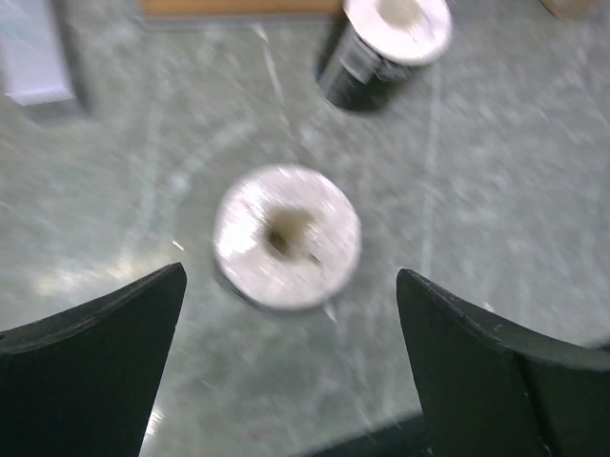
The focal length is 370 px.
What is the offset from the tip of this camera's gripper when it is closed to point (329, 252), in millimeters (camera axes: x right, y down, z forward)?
(24, -3, 108)

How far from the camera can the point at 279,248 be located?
24.9cm

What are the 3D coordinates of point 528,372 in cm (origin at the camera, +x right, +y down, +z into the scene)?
(3.7, 2.4, 6.2)

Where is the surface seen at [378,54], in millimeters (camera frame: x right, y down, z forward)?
(62, -146, 307)

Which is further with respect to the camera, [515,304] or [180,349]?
[515,304]

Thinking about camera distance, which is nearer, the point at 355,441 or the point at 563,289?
the point at 355,441

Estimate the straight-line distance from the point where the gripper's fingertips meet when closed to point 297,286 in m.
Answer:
0.100

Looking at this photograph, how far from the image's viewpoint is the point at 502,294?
1.333ft

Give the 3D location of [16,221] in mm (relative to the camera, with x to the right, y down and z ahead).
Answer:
(-238, -8, 306)

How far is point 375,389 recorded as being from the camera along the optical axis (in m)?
0.352

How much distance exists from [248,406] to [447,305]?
27.2 centimetres

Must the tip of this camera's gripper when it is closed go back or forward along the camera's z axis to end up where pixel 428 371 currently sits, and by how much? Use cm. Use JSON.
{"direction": "back", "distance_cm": 3.9}

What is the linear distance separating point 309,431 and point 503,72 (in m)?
0.475

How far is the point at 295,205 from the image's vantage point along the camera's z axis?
25.7cm

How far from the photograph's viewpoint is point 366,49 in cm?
30.9

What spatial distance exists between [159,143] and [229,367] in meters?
0.214

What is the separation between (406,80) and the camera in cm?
34.2

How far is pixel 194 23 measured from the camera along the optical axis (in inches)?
14.89

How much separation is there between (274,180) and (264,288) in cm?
7.4

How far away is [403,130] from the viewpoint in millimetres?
415

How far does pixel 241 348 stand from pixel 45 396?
0.269m

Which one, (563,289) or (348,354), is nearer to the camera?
(348,354)

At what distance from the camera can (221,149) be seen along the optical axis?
14.17 inches

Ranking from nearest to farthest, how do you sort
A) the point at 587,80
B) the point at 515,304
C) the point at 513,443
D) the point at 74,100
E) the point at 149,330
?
the point at 513,443 < the point at 149,330 < the point at 74,100 < the point at 515,304 < the point at 587,80

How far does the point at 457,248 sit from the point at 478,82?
8.48 inches

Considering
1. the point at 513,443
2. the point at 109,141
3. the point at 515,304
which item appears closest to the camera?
the point at 513,443

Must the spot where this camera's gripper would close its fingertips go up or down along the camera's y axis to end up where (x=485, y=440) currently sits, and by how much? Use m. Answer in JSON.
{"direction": "down", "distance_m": 0.026}
